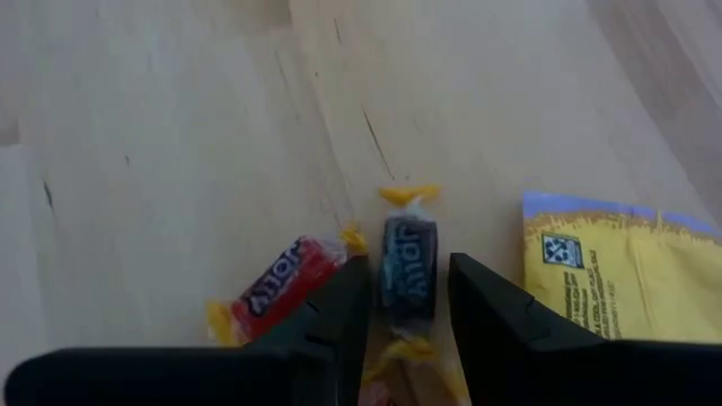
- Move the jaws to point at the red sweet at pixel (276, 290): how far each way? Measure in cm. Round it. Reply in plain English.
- Needs 3 cm left and 0 cm down to point at the red sweet at pixel (276, 290).
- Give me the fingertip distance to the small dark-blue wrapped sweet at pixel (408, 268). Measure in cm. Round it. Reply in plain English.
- 1 cm in a straight line.
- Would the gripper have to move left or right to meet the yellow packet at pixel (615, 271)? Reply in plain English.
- Right, judging by the image.
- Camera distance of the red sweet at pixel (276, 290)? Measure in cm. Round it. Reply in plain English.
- Estimated at 10 cm.
